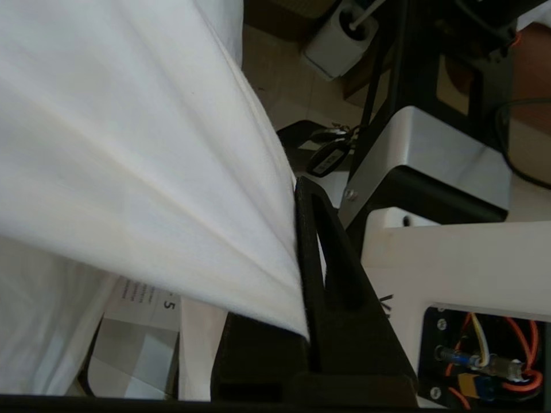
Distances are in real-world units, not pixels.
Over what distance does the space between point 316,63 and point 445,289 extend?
979mm

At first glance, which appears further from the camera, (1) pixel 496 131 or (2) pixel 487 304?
(1) pixel 496 131

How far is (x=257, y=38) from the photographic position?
1.08 metres

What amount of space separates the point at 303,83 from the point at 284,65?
0.08 meters

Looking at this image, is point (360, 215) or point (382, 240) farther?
point (360, 215)

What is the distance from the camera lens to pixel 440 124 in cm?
35.1

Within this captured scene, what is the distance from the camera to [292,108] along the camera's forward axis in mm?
1091

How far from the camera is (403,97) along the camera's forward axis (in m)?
0.35

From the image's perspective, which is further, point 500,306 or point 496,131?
point 496,131

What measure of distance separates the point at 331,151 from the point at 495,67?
0.659ft

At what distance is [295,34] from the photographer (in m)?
1.09

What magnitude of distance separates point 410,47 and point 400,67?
0.03m

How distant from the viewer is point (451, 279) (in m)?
0.26

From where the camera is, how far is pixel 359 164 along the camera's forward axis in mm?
373

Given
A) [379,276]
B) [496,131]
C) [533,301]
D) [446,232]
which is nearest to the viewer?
[533,301]

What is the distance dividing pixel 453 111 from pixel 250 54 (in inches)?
32.21

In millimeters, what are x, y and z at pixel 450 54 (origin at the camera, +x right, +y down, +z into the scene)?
(179, -156, 395)

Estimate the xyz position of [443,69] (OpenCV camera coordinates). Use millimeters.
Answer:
(175, -143, 401)

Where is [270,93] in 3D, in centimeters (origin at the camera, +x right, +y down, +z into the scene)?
(-1.4, -32.0, 107.0)

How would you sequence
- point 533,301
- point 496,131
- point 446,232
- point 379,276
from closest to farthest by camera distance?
point 533,301, point 446,232, point 379,276, point 496,131

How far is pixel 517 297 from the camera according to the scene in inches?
8.79

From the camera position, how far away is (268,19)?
104.7 cm
